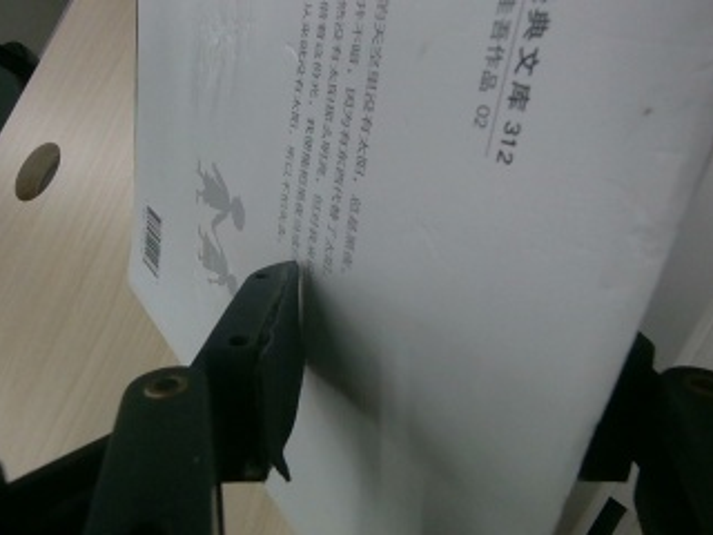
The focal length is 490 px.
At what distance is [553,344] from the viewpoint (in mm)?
72

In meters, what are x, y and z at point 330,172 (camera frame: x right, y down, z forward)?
(-0.006, -0.022, 0.111)

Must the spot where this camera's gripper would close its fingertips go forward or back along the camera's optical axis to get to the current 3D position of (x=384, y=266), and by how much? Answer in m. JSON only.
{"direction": "back", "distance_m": 0.018}

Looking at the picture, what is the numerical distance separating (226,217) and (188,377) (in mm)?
104

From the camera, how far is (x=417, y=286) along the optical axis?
0.090m

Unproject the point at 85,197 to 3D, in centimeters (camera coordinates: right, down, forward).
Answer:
(-18.3, -4.8, 32.8)

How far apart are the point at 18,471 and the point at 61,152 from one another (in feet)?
0.728

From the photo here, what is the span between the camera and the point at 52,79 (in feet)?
1.330

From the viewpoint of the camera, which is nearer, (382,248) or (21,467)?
(382,248)

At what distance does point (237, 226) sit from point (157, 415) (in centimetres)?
10.6

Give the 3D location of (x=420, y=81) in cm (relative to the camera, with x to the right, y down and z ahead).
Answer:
(1.1, -3.3, 8.6)

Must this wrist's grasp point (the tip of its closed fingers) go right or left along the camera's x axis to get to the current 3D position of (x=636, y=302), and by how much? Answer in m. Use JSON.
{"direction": "right", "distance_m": 0.026}

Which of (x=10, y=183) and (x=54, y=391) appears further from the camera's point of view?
(x=10, y=183)

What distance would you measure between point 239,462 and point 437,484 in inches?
1.49

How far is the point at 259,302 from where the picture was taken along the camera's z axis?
0.095 metres

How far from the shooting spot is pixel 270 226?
0.144 m

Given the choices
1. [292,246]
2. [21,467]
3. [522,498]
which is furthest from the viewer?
[21,467]

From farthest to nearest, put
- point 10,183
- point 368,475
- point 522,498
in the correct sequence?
point 10,183, point 368,475, point 522,498

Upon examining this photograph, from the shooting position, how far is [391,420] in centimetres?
9.9

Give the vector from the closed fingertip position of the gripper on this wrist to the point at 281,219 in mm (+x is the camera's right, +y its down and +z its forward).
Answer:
(-32, -21, 23)

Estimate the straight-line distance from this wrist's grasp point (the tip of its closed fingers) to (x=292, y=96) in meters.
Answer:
0.059

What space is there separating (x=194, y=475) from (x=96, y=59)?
425mm

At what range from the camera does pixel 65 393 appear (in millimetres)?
273

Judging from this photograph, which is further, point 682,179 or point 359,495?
point 359,495

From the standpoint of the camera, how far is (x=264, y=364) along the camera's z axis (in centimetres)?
8.0

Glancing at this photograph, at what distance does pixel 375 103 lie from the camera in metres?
0.094

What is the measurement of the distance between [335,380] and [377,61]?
7.2cm
